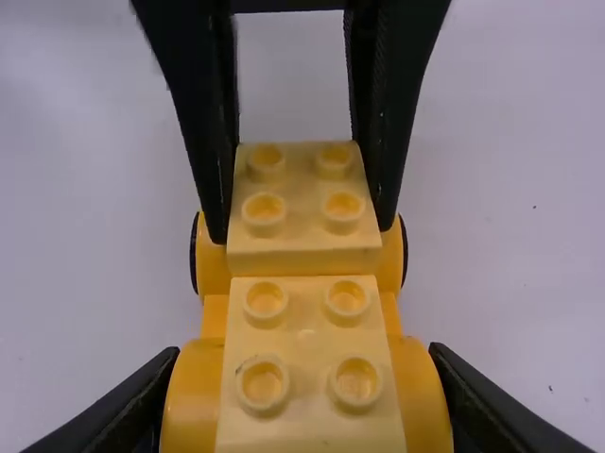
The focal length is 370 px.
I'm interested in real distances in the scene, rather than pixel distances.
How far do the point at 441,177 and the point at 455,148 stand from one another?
24 mm

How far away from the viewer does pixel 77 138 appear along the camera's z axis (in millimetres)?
171

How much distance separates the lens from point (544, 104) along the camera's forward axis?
0.204 meters

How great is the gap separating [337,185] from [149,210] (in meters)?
0.087

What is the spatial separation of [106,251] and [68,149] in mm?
66

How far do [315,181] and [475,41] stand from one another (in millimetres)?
226

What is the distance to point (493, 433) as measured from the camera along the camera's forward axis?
0.199 ft

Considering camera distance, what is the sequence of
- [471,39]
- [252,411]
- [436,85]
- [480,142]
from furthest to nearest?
[471,39]
[436,85]
[480,142]
[252,411]

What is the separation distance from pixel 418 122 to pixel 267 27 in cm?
13.4

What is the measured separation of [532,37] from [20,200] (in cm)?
32.1

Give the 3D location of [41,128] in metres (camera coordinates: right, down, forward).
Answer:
(-0.125, -0.049, 0.174)

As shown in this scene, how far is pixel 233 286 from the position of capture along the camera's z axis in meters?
0.079

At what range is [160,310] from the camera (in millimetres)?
119

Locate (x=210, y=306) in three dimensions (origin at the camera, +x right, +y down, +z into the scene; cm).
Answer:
(-2.4, 2.0, 9.6)

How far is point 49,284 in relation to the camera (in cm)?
12.3

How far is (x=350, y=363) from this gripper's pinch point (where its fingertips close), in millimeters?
31

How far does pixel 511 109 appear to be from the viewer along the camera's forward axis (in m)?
0.199

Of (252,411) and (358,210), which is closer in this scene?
(252,411)

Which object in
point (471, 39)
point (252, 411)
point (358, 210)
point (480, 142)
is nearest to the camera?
point (252, 411)

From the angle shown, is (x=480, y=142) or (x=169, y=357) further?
(x=480, y=142)

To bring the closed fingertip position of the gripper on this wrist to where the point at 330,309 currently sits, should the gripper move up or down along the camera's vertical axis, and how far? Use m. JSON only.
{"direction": "up", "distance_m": 0.019}

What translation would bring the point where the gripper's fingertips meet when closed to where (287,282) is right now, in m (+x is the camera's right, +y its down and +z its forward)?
(-0.004, -0.024, -0.015)

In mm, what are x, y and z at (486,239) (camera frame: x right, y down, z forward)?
(70, 3, 142)

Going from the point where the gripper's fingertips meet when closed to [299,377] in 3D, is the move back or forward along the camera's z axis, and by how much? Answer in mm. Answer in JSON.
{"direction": "back", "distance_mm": 28}

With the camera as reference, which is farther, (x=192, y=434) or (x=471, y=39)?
(x=471, y=39)

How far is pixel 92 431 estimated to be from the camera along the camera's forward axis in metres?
0.057

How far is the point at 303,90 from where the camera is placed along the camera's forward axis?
204mm
